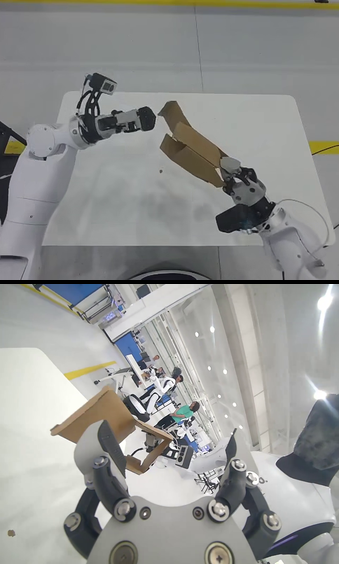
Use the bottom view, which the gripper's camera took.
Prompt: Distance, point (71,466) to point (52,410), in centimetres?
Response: 20.6 centimetres.

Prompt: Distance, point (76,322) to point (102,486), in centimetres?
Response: 425.4 centimetres.

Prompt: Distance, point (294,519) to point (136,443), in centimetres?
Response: 232.8 centimetres.

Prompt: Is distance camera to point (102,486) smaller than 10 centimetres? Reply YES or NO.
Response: YES.

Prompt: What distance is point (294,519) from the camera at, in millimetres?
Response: 268 millimetres.

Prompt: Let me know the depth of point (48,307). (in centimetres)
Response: 193.5 centimetres.

